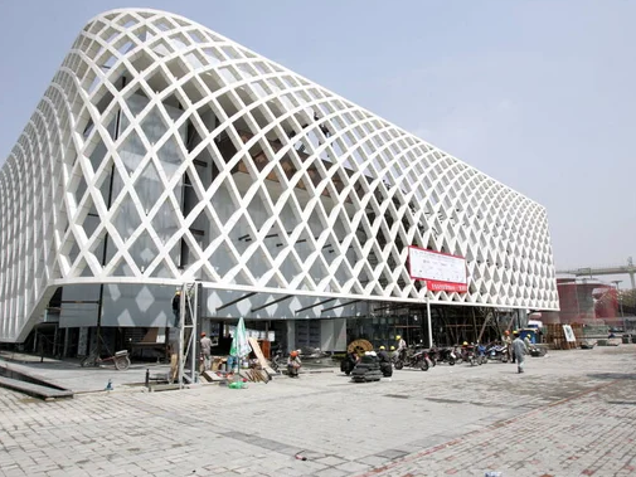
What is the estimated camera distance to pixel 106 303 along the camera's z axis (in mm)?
21552

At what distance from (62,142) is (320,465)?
2342 centimetres

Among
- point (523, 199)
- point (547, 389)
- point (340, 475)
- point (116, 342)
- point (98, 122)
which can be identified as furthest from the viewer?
point (523, 199)

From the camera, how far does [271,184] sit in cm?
2790

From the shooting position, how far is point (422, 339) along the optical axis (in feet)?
123

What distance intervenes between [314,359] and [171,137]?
15.9 metres

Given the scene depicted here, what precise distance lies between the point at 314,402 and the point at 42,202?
22.3m

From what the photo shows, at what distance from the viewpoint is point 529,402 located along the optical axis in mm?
10687

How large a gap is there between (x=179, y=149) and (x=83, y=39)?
9663mm

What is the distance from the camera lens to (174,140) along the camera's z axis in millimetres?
22403

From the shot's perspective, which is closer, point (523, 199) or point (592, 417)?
point (592, 417)

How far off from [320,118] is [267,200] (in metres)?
9.18

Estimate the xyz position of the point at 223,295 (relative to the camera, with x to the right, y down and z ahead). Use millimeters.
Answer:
(-5533, 3318, 24981)

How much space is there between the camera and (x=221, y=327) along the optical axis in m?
29.9

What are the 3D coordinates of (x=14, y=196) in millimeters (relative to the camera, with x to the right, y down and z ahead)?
(-24221, -3317, 33761)

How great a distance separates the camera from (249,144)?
2365 cm

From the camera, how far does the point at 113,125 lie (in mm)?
23885

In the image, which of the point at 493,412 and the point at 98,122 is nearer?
the point at 493,412

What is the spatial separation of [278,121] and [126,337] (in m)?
15.8

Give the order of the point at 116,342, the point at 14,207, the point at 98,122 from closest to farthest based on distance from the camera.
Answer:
the point at 98,122 → the point at 116,342 → the point at 14,207

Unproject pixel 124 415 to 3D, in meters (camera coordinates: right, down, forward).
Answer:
(-4.28, 3.92, 9.39)

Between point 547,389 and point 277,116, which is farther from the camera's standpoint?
point 277,116

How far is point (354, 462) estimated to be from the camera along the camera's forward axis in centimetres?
589
